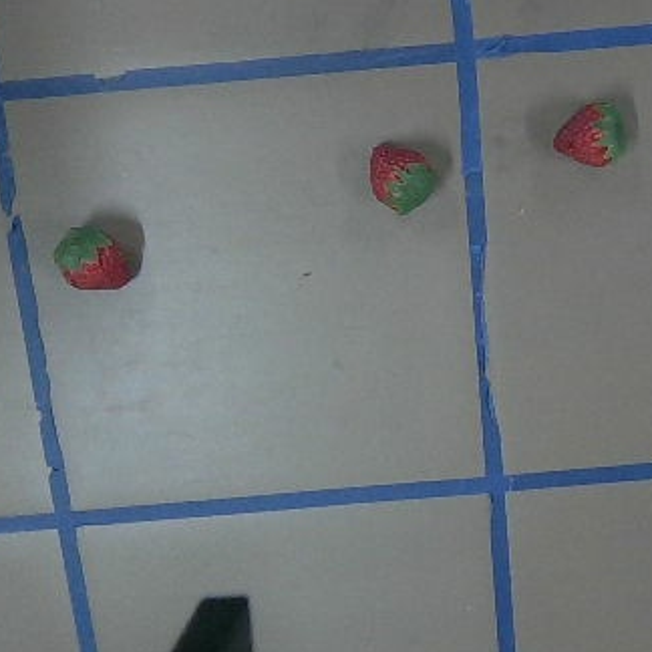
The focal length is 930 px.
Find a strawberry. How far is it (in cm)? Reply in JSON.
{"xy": [592, 141], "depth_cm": 46.1}
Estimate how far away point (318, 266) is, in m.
0.502
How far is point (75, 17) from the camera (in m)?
0.474
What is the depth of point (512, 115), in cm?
48.8
